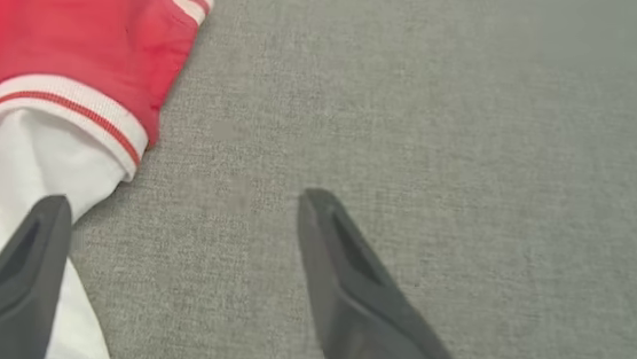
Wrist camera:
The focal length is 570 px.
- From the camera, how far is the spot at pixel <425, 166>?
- ~22.4 cm
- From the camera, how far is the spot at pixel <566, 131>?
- ~24.6 cm
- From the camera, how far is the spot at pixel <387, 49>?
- ~25.6 cm
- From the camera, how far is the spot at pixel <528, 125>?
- ~24.5 cm
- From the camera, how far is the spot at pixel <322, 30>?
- ~25.6 cm
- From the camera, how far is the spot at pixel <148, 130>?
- ~19.6 cm
